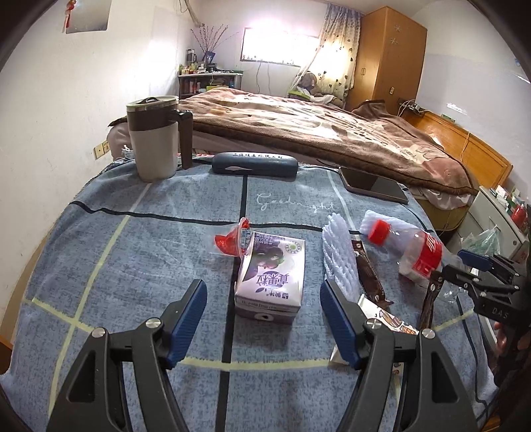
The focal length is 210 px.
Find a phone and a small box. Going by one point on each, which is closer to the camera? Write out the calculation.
Phone: at (356, 182), depth ≈ 35.2 cm
Small box: at (268, 290), depth ≈ 14.5 cm
Depths: 14.5 < 35.2
Closer: small box
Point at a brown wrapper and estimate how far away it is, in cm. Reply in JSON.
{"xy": [373, 288], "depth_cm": 18.5}
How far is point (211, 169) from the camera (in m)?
0.330
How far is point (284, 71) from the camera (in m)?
2.027
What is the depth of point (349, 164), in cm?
64.7
